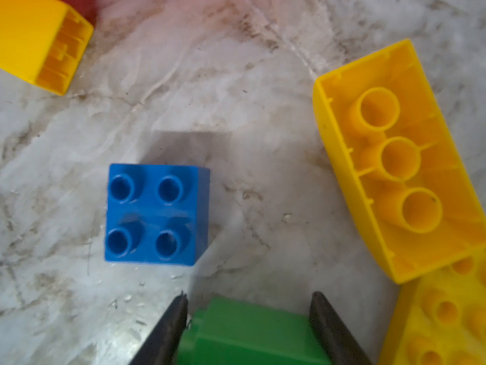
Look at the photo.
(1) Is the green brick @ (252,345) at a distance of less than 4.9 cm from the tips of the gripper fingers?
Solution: yes
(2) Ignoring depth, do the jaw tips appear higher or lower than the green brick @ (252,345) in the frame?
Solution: higher
